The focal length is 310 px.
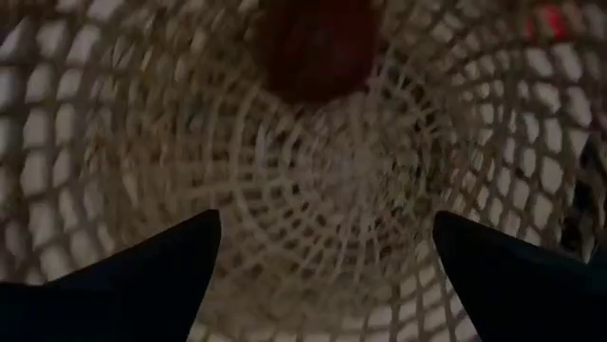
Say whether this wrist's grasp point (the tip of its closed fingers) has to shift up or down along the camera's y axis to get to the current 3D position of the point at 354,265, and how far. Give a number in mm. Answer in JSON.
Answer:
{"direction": "down", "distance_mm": 68}

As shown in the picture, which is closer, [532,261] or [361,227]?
[532,261]

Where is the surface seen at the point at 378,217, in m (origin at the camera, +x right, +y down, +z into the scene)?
(0.069, 0.040, 0.290)

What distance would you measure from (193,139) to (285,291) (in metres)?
0.157

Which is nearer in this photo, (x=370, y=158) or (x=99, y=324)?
(x=99, y=324)

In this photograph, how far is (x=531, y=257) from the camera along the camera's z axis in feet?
0.229

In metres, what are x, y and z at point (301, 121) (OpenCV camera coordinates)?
(-0.004, -0.044, 0.253)

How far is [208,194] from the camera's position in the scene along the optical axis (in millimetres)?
252

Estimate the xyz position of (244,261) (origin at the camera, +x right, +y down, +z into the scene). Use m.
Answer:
(-0.054, 0.077, 0.269)

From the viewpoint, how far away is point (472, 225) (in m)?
0.091

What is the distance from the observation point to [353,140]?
0.266 m

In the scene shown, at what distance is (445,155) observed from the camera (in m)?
0.295

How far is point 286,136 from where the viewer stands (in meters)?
0.254

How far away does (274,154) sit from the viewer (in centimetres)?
25.6

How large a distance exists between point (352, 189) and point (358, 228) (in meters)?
0.039

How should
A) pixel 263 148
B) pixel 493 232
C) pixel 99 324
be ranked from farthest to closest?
pixel 263 148 → pixel 493 232 → pixel 99 324

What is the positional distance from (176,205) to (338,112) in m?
0.151

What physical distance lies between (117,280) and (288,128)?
0.202 m

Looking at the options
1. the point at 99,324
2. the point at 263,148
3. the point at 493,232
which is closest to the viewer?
the point at 99,324

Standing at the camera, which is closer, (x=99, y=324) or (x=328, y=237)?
(x=99, y=324)

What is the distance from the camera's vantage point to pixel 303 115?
0.828ft

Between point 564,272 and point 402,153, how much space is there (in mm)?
227

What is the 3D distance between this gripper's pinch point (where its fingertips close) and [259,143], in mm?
158

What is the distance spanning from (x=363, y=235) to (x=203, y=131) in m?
0.170

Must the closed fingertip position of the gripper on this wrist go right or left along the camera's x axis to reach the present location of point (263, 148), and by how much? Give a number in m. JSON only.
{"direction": "left", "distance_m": 0.045}

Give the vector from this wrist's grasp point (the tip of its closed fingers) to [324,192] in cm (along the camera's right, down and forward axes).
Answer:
(0.7, -0.3, 16.2)

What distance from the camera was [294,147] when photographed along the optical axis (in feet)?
0.844
